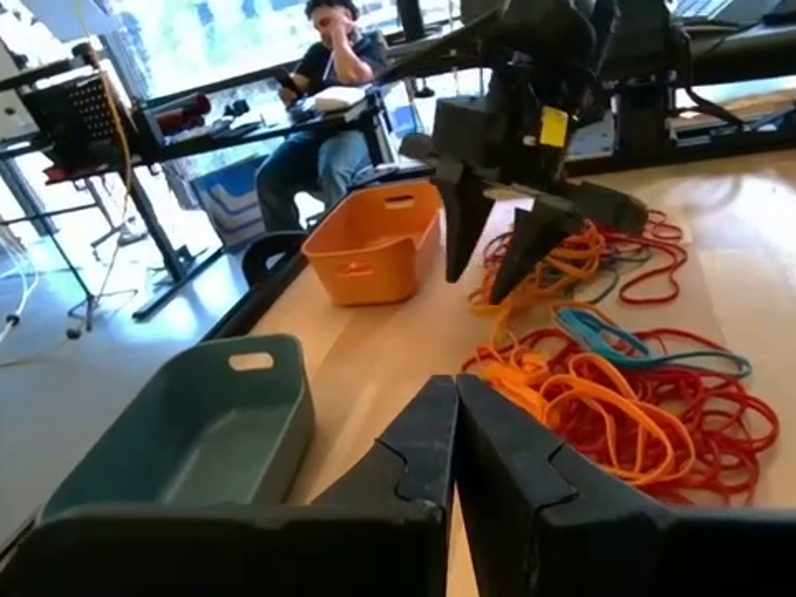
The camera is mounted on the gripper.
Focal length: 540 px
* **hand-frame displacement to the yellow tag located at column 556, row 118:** 79 millimeters right, then 50 millimeters up, then 248 millimeters forward.
